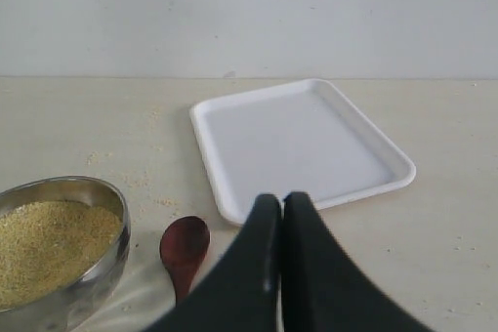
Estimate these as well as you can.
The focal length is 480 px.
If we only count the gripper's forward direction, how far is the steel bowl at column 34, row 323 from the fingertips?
About 13.1 centimetres.
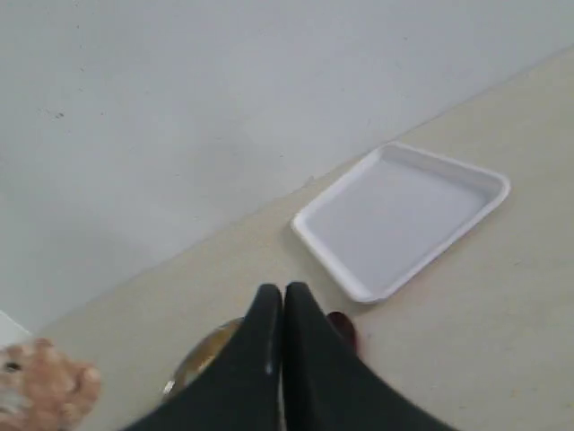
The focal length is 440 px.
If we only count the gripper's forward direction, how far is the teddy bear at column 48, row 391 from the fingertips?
About 23.2 centimetres.
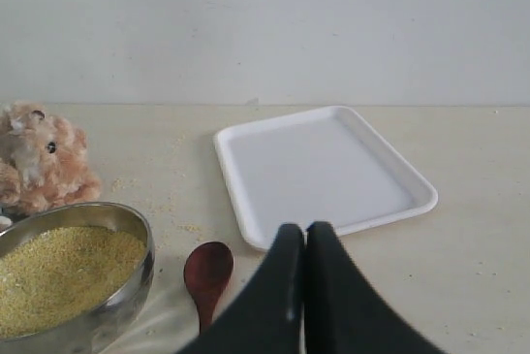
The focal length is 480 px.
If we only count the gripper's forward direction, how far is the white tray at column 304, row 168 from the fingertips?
About 40.0 centimetres.
